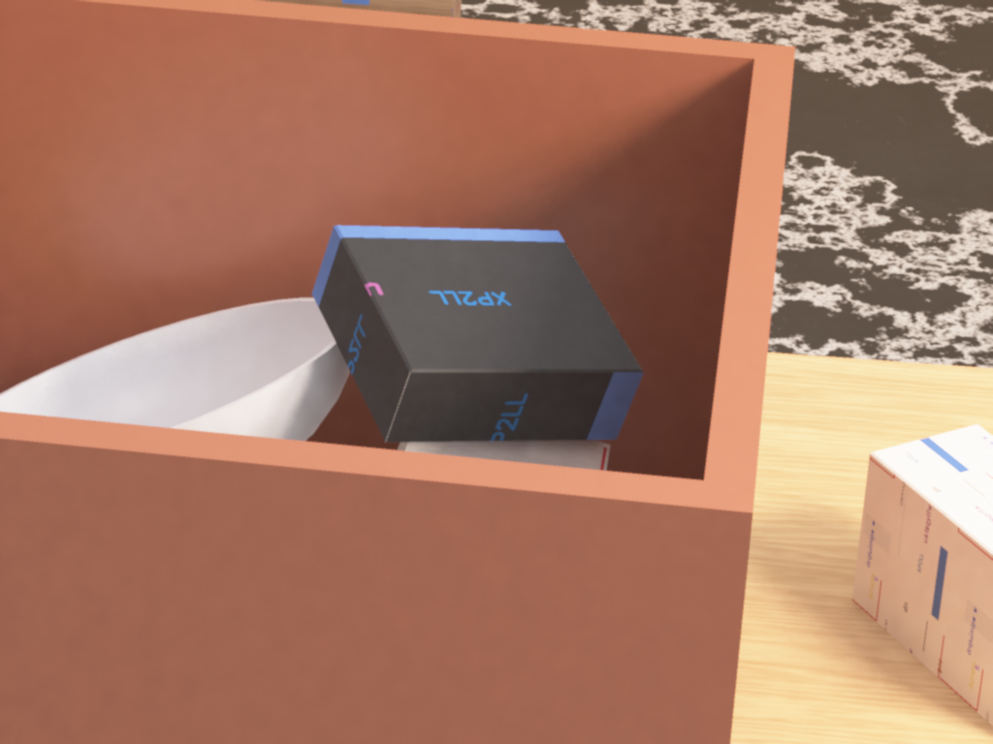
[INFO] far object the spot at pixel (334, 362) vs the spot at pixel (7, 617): The spot at pixel (334, 362)
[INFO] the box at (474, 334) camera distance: 936 millimeters
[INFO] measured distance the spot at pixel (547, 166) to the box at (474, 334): 120 millimeters
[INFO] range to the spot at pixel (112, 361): 1060 millimeters
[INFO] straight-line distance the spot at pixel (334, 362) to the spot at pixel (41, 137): 165 millimeters
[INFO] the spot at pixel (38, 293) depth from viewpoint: 1088 millimeters
